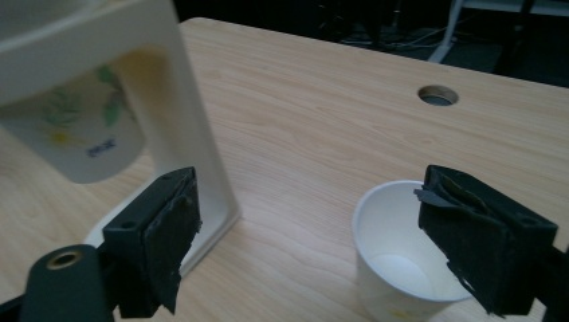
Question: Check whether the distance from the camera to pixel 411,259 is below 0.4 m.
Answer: yes

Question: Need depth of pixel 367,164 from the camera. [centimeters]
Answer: 30.2 cm

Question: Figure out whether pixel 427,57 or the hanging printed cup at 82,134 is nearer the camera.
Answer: the hanging printed cup at 82,134

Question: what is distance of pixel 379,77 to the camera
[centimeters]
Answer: 41.9 cm

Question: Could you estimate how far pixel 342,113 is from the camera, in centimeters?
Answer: 36.6 cm

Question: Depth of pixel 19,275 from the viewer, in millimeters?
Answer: 243 mm

